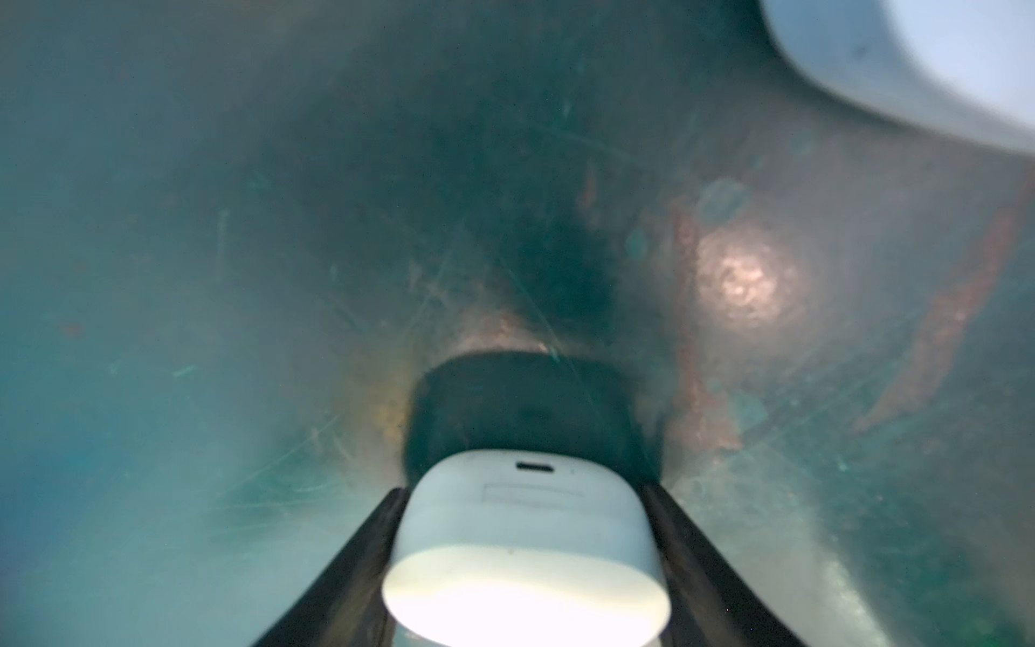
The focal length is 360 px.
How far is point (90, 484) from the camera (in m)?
0.104
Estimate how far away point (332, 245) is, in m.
0.068
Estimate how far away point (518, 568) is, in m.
0.065
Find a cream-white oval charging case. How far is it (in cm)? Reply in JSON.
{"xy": [526, 560], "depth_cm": 6.4}
